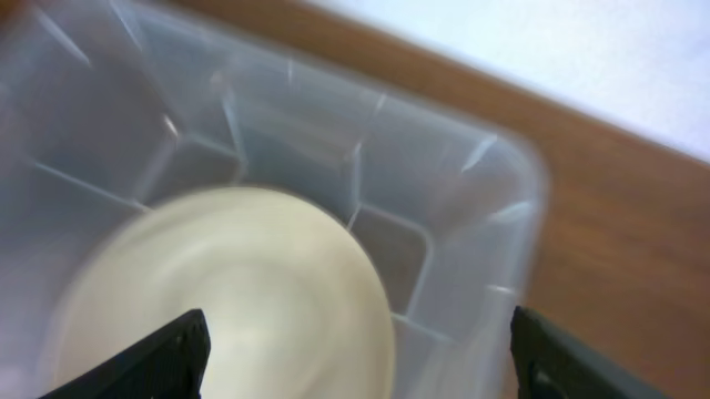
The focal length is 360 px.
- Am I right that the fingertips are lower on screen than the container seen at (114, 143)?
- yes
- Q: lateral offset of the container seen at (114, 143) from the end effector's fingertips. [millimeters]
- 207mm to the left
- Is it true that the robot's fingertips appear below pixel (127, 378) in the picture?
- no
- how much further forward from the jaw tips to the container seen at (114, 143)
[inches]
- 9.0in
